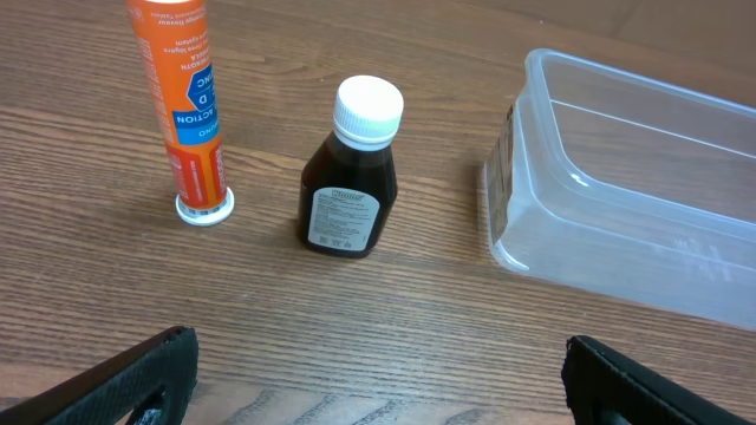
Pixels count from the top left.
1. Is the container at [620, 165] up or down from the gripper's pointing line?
down
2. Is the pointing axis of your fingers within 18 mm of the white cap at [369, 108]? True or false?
false
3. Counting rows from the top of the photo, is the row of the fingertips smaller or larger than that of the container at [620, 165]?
larger
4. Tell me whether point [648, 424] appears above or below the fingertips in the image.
below
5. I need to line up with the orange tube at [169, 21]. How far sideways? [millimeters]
76 mm to the left
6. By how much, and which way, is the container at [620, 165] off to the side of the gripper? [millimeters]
205 mm to the right
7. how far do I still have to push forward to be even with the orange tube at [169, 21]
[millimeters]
85 mm
